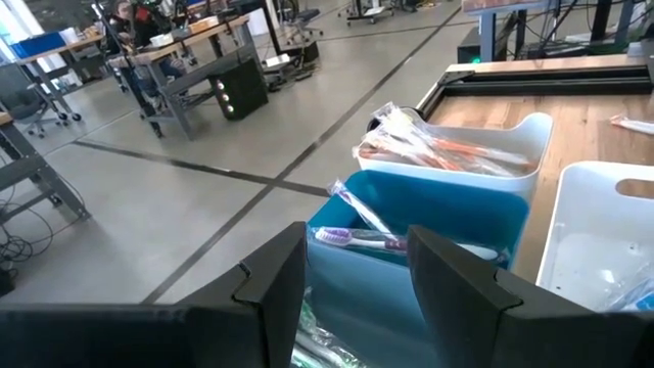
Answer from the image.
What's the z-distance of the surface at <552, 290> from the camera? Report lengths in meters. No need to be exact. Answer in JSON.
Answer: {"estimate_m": 0.3}
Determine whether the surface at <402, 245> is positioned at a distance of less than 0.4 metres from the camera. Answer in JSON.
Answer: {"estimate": true}
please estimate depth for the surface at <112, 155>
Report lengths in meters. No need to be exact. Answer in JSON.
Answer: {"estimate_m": 3.5}
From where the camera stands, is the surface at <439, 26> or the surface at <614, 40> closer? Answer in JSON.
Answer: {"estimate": "surface at <614, 40>"}
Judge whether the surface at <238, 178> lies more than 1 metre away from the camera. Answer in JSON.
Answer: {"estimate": true}
